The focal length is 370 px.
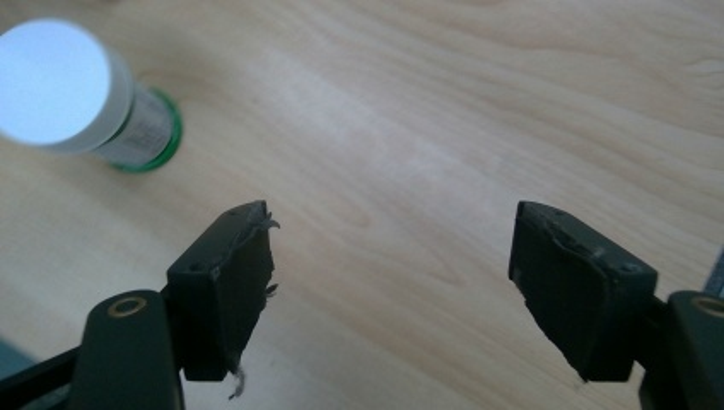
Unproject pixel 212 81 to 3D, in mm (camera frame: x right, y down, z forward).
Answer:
(-70, -58, 174)

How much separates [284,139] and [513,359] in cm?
14.2

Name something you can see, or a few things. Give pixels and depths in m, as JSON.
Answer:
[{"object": "bottle", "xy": [81, 96], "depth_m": 0.116}]

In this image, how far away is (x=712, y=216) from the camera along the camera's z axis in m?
0.175

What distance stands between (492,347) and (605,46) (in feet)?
0.518

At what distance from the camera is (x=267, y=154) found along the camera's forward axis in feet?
0.559

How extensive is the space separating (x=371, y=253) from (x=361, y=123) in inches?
2.38

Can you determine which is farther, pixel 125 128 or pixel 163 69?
pixel 163 69

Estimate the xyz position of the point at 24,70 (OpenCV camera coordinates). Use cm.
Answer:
(-10.5, -4.2, 11.6)

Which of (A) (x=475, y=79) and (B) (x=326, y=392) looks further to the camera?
(A) (x=475, y=79)

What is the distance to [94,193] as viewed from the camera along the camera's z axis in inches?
6.49

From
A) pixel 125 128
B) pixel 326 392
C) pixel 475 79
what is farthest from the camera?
pixel 475 79

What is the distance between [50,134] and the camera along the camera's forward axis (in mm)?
114

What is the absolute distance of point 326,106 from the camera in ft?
0.573

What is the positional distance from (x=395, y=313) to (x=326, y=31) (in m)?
0.137

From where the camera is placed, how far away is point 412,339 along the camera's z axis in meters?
0.162

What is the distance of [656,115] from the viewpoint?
0.181 meters

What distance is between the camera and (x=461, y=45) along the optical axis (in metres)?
0.182
